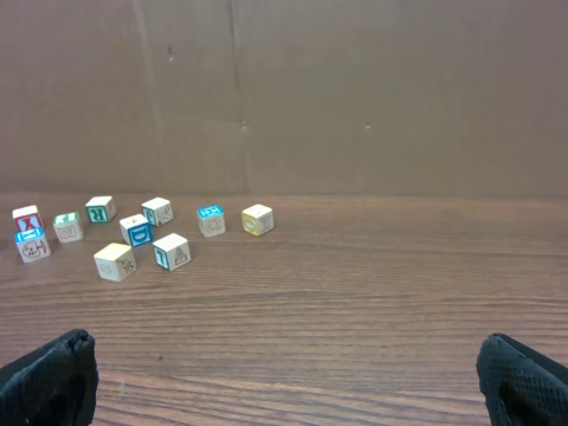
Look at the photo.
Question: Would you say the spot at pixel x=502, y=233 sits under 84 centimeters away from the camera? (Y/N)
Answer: Y

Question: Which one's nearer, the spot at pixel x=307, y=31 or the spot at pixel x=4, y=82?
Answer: the spot at pixel x=307, y=31

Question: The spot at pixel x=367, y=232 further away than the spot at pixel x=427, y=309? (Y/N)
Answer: Y

